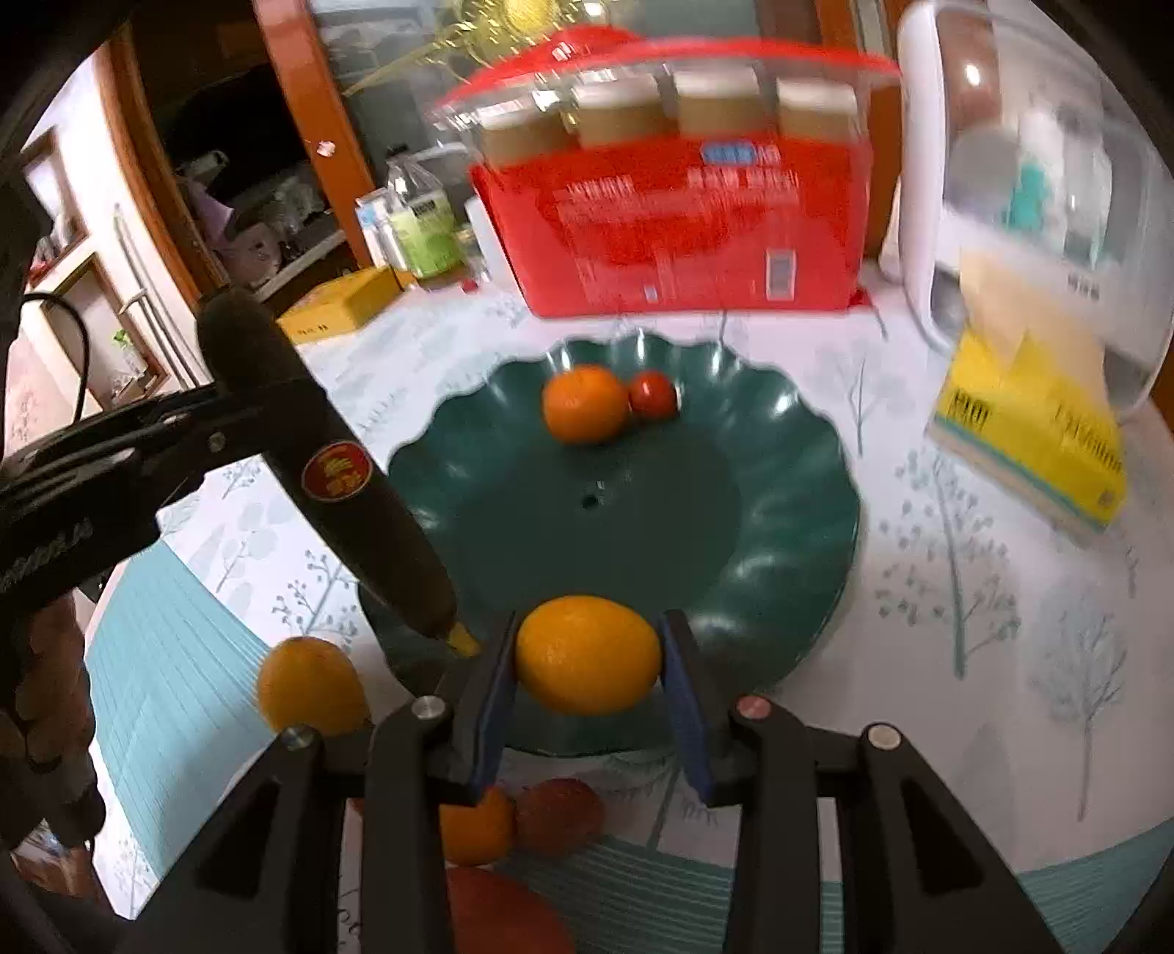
Question: Destination is the small red fruit at (654, 395). Moving the yellow-orange citrus there: closer to the camera or farther from the camera?
Answer: farther

Question: With respect to the camera, is the reddish fruit at (562, 815) moved farther or closer when it's brought to the small red fruit at (654, 395)?
Answer: farther

Question: in the photo, does the yellow-orange citrus have to go down or up to get to the reddish fruit at (562, 815)?
Answer: down

Question: width of the small red fruit at (654, 395) more than 10 millimeters? Write 1 for yes and 0 for no.
Answer: 1

Question: Considering only the image's vertical axis, to reach the small red fruit at (654, 395), which way does the reddish fruit at (562, 815) need to move?
Answer: up

